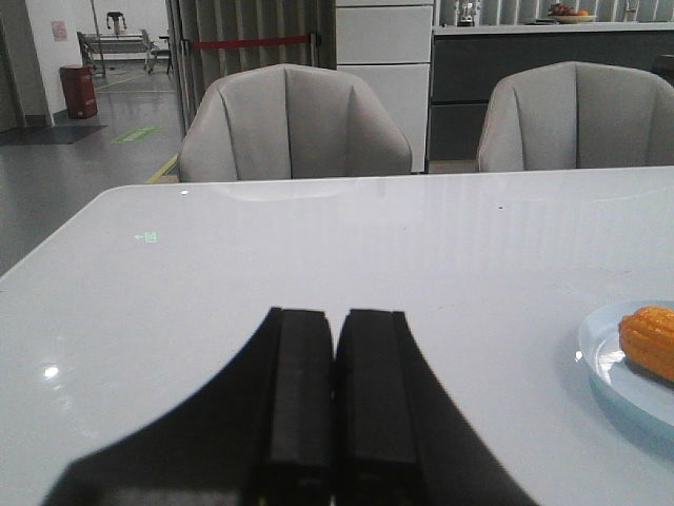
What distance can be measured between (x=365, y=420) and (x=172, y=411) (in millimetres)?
28

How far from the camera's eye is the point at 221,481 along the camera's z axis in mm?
62

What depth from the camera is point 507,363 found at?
1.356ft

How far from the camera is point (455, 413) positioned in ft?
0.264

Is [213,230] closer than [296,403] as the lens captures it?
No

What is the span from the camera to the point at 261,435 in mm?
72

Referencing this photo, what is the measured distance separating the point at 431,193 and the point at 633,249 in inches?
11.73

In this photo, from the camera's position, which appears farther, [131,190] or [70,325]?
[131,190]

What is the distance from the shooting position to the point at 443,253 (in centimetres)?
60.5

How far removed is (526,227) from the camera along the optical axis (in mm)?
672

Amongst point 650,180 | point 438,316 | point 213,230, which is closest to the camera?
point 438,316

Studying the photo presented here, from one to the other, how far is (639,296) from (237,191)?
1.919 feet

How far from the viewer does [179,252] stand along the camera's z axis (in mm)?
628

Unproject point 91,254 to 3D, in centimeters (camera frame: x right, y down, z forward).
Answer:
(-29.9, 3.0, 63.1)

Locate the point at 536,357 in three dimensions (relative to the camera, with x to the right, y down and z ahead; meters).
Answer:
(0.160, 0.103, 0.419)

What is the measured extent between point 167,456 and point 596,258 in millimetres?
602

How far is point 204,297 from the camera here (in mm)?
525

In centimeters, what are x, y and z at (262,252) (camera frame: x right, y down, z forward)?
(-9.1, 2.8, 62.2)

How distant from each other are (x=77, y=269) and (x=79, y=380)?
0.219 m

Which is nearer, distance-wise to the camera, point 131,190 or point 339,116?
point 131,190

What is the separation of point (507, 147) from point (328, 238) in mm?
544

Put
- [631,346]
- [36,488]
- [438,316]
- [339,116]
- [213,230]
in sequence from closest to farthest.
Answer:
[36,488]
[631,346]
[438,316]
[213,230]
[339,116]

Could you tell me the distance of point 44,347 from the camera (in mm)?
450
